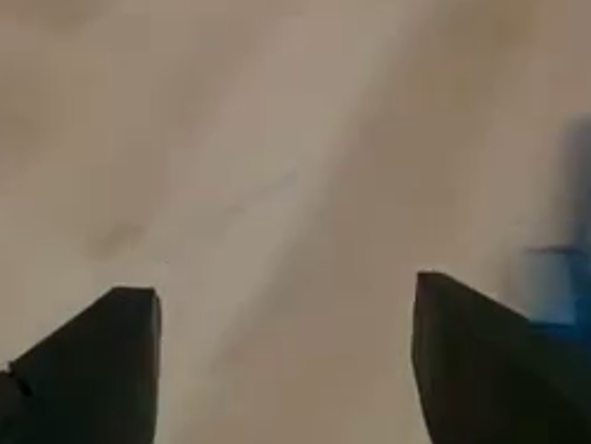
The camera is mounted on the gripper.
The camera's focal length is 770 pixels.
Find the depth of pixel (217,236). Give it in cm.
26.9 centimeters
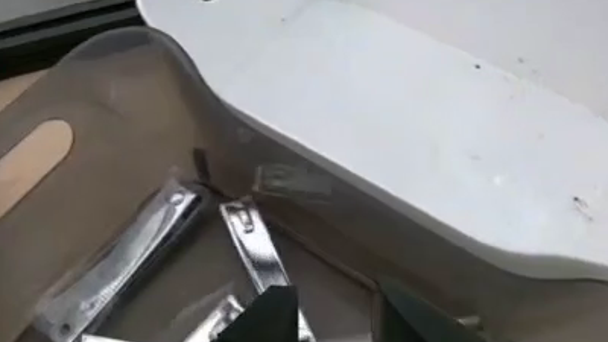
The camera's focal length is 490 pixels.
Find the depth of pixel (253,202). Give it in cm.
21.7 centimeters
